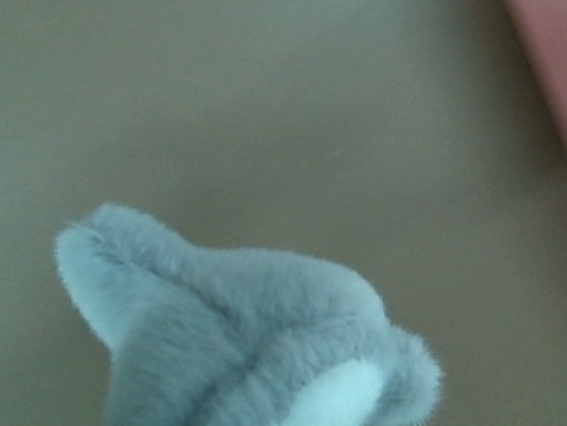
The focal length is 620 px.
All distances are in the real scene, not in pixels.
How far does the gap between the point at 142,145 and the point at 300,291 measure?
0.822 feet

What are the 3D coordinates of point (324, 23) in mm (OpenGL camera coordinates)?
(24, 108, -346)

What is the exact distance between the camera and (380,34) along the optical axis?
0.347m

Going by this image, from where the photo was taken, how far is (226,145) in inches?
14.30

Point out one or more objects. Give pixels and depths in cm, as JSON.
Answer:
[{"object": "plush toy", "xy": [240, 372], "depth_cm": 12.5}]

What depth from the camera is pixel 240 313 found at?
0.133 m

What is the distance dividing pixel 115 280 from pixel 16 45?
0.257 m

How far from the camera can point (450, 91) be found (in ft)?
1.167

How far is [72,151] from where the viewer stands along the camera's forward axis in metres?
0.363

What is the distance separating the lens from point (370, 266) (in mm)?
383

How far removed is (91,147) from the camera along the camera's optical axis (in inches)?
14.29

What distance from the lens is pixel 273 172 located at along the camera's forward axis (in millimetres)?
368

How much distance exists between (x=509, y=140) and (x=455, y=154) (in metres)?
0.033

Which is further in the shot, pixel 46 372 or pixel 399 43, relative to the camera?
pixel 46 372

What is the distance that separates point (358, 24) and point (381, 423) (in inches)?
10.17

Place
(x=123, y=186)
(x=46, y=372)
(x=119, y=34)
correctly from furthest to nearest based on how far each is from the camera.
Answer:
(x=46, y=372), (x=123, y=186), (x=119, y=34)

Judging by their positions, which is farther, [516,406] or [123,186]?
[516,406]

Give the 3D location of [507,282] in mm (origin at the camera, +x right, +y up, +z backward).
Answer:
(142, -44, -386)
